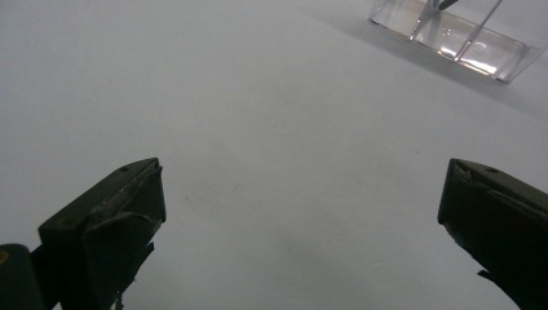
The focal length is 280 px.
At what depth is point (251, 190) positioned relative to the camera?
0.183 meters

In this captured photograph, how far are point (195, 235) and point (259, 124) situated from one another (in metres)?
0.088

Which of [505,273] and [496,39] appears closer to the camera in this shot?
[505,273]

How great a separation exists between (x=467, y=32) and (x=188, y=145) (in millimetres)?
255

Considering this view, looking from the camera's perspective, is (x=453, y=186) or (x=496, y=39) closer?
(x=453, y=186)

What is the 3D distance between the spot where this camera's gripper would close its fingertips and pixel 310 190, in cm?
7.4

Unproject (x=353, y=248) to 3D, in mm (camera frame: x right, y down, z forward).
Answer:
(47, 56, 166)

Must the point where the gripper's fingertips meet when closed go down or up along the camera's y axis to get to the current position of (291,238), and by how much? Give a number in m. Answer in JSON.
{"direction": "down", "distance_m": 0.044}

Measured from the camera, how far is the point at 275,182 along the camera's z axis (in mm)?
185

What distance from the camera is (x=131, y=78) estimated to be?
229mm

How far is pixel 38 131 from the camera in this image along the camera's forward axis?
0.205 metres

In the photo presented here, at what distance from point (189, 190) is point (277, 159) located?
0.062 m

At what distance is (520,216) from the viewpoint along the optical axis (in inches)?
2.51

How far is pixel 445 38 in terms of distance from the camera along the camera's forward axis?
0.240 meters

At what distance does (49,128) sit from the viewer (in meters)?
0.206

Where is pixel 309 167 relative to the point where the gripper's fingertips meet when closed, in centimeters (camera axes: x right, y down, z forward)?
(1.6, 0.2, 7.8)

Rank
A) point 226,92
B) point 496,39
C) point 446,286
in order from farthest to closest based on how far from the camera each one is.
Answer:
point 496,39 > point 226,92 > point 446,286

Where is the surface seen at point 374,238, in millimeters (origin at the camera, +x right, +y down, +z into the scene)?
(61, 50, 169)

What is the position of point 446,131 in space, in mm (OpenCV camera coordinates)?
(126, -17, 203)

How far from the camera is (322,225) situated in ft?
0.565

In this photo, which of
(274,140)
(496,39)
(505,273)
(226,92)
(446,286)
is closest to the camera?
(505,273)

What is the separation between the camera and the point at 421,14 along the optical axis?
0.244 meters

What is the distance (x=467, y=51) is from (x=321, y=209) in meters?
0.191

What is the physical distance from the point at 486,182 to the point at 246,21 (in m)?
0.242

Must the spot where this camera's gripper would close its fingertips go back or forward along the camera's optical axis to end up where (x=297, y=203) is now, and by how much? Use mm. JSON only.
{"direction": "forward", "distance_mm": 66}

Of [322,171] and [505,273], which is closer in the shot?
[505,273]

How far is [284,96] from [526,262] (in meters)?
0.176
